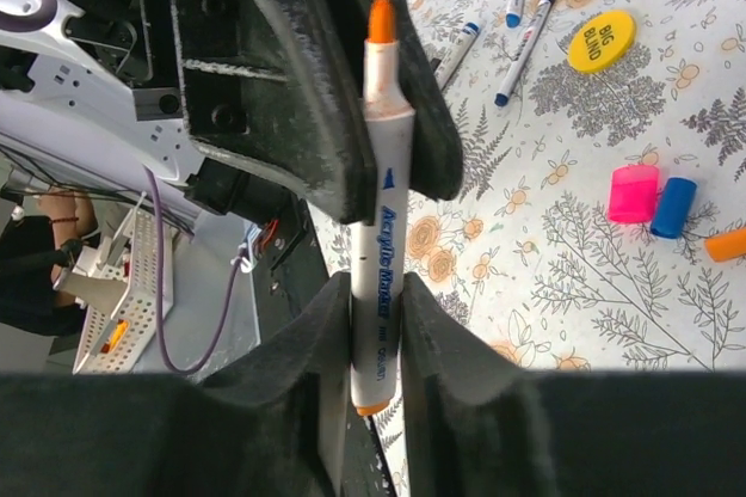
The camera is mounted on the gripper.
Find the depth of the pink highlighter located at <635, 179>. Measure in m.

It's about 0.296 metres away.

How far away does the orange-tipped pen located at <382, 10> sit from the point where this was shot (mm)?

The depth is 99 millimetres.

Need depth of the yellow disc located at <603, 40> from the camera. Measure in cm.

37.2 centimetres from the camera.

